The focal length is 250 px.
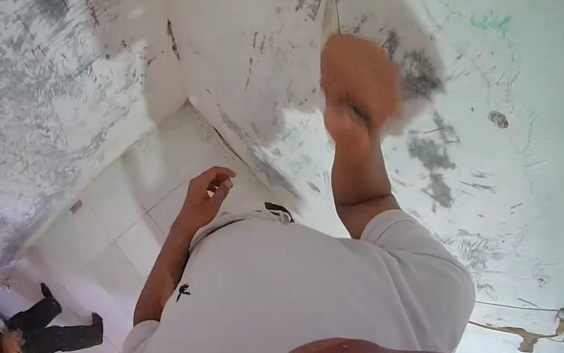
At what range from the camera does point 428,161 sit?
1.311ft

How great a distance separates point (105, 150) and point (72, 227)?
2.042 feet

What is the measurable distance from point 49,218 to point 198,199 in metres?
1.426

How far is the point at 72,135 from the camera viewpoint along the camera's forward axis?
30.38 inches

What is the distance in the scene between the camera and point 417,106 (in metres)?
0.339

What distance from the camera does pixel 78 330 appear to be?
91.2cm

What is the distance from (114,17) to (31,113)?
42.5 centimetres

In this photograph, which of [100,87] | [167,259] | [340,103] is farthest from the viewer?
[100,87]

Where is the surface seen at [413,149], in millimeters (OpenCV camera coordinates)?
(237, -42, 406)

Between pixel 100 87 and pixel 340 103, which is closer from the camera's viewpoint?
pixel 340 103

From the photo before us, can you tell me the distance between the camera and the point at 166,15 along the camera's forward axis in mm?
693

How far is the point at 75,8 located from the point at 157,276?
27.19 inches

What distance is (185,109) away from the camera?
1457 millimetres

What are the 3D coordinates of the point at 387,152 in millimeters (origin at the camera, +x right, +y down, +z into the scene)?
(211, -44, 472)

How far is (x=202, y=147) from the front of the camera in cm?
149.5

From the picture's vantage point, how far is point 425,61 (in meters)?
0.272

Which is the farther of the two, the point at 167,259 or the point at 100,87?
the point at 100,87

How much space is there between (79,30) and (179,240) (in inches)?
25.46

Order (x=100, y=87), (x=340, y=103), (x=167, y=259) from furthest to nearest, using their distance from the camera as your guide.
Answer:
1. (x=100, y=87)
2. (x=167, y=259)
3. (x=340, y=103)

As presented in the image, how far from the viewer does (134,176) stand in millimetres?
1333

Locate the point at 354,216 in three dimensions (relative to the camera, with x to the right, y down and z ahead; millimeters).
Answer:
(126, 70, 425)

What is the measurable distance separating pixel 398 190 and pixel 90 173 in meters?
1.449

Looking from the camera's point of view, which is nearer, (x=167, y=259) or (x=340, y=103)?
(x=340, y=103)
